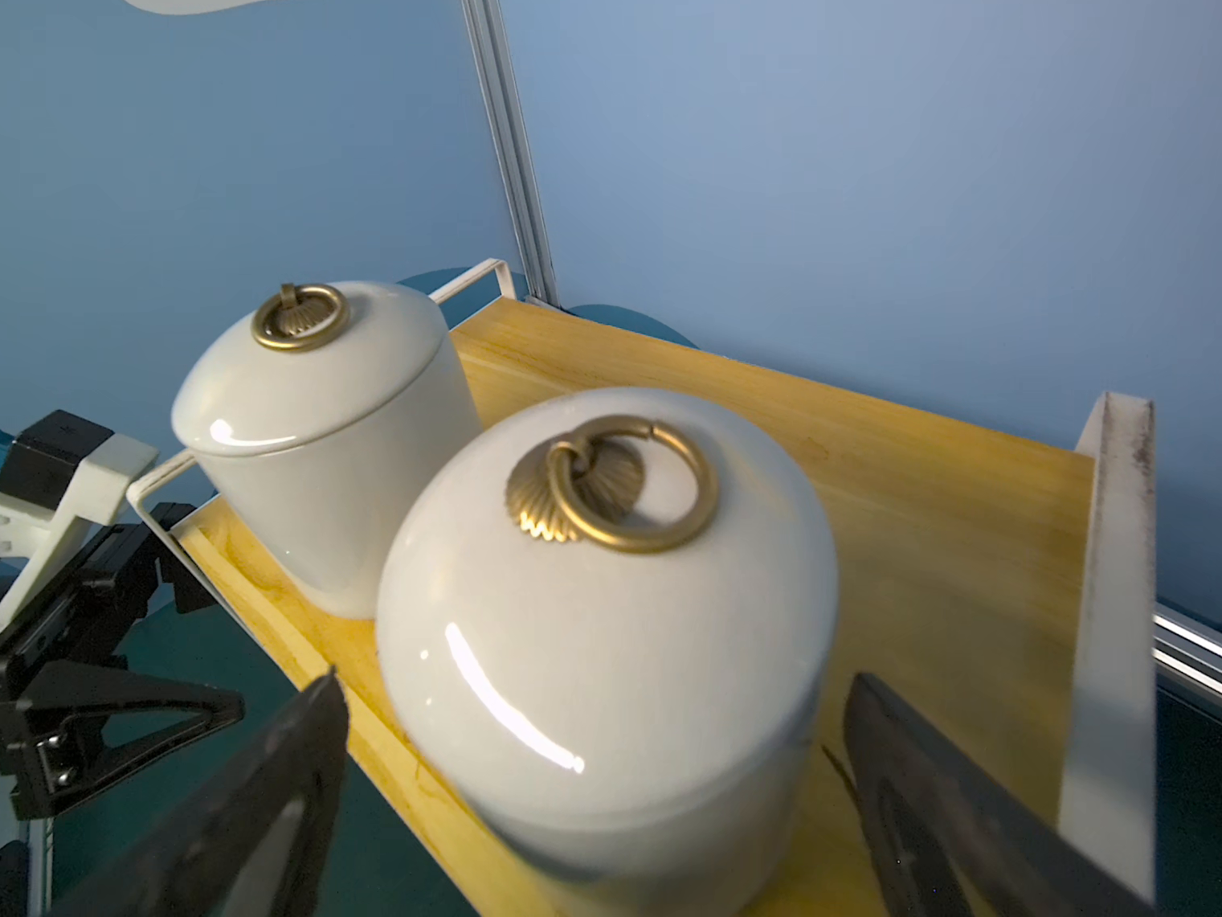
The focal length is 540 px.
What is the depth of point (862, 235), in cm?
45.6
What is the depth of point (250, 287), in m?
0.62
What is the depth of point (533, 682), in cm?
7.0
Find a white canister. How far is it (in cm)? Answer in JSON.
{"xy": [610, 607], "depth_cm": 7.2}
